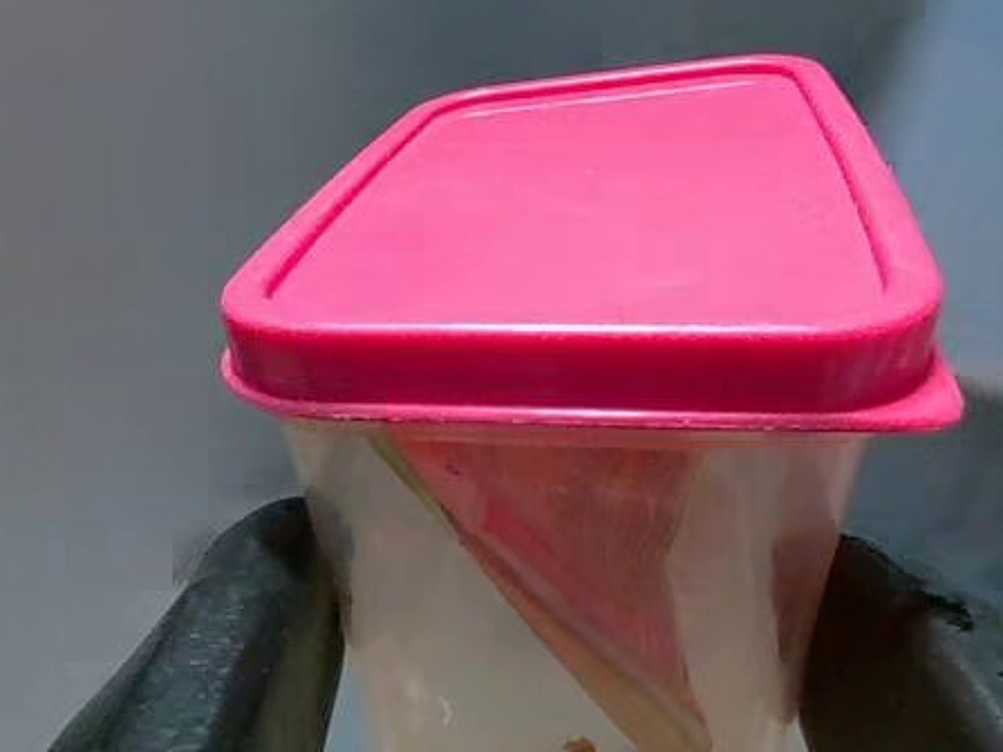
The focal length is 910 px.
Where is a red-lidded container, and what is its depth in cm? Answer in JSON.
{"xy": [580, 343], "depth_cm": 6.7}
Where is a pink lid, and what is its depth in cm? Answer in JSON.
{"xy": [670, 247], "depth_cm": 8.1}
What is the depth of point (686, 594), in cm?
8.4
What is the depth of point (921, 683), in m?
0.071
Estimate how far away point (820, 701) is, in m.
0.093
